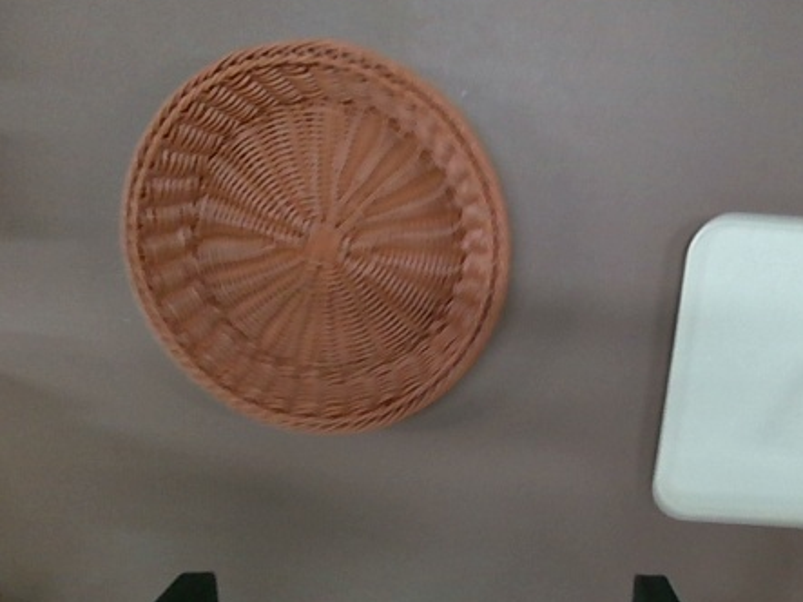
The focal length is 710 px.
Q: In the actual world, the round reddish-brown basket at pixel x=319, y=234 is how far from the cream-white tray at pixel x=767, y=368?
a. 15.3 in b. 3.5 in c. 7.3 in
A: a.
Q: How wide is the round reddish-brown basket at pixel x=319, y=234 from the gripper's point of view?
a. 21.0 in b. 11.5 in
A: b.
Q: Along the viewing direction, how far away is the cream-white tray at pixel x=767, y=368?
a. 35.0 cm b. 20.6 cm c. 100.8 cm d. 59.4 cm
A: d.
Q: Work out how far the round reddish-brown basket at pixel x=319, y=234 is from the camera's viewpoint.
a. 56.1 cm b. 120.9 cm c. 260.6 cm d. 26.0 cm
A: a.
